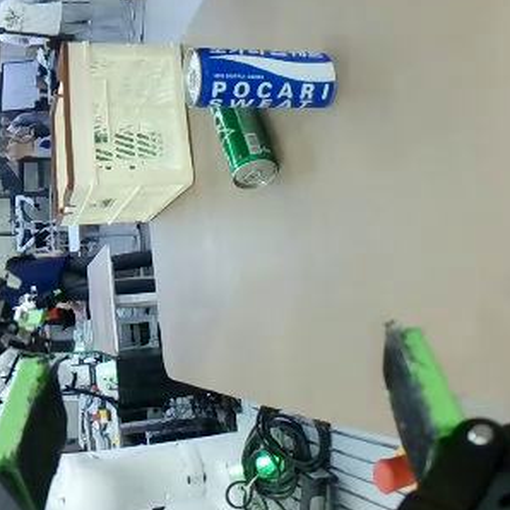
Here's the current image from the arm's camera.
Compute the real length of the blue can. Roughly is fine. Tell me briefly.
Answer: 13 cm end to end.
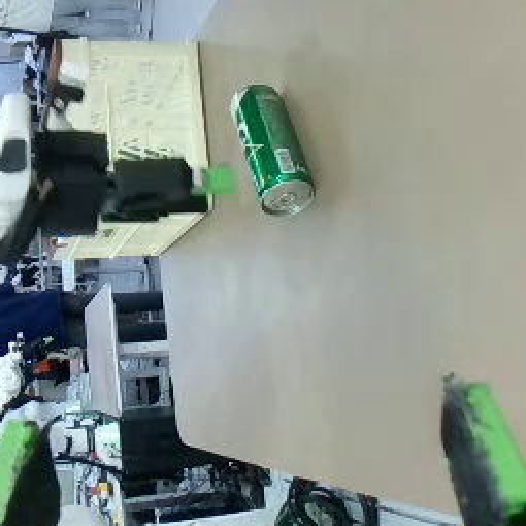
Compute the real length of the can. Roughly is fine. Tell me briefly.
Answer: 13 cm end to end.
